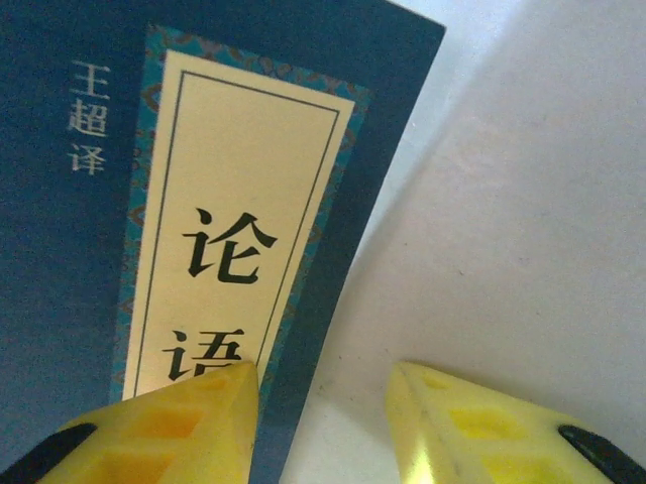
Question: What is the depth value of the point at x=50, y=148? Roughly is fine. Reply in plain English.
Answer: Looking through the camera, the point at x=50, y=148 is about 0.06 meters away.

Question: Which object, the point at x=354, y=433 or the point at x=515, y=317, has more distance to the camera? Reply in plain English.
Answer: Between the point at x=354, y=433 and the point at x=515, y=317, the greater distance from the camera belongs to the point at x=354, y=433.

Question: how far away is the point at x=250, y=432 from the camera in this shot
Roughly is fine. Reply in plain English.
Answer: From the viewpoint of this photo, the point at x=250, y=432 is 0.09 meters away.

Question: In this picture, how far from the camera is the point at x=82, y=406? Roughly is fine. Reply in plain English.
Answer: The point at x=82, y=406 has a depth from the camera of 0.08 meters.

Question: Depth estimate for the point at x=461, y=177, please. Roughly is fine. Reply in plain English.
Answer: The distance between the lens and the point at x=461, y=177 is 0.08 meters.

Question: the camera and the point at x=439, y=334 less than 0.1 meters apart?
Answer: yep

